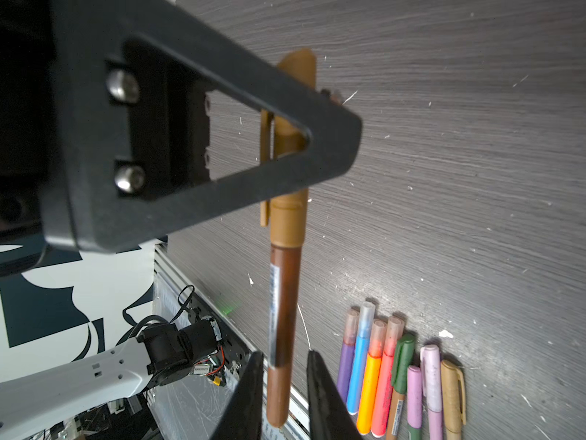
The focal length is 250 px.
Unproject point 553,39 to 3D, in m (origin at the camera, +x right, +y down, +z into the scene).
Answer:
(0.182, -0.117, 0.173)

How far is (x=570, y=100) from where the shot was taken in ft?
0.561

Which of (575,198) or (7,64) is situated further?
(575,198)

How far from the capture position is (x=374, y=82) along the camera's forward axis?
257 mm

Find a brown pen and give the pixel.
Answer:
(284,304)

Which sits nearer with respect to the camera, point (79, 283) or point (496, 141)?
point (496, 141)

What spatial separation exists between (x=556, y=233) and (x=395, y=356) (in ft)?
0.541

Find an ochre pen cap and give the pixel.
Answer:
(287, 213)

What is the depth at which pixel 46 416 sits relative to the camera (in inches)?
11.08

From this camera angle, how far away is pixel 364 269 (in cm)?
28.3

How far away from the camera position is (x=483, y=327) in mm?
213

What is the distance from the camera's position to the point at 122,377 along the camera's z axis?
13.40 inches

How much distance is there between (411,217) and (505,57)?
0.134 metres

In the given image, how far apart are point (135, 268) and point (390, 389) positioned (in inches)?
26.65

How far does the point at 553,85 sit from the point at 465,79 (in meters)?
0.055

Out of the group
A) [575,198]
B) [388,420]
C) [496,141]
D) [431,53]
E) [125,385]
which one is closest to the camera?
[575,198]

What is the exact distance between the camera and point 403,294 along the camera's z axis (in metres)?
0.256

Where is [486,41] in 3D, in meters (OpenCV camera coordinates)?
(0.153, -0.132, 0.197)

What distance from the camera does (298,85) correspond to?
0.062 meters
